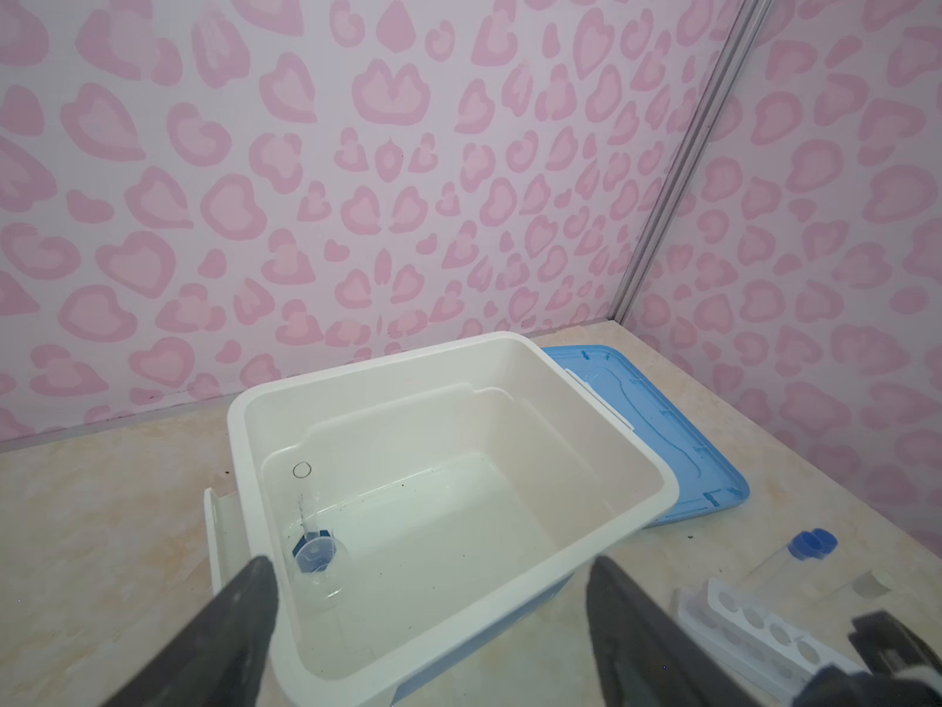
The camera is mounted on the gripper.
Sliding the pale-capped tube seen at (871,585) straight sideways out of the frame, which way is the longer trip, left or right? Left
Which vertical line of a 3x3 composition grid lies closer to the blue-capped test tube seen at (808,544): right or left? Right
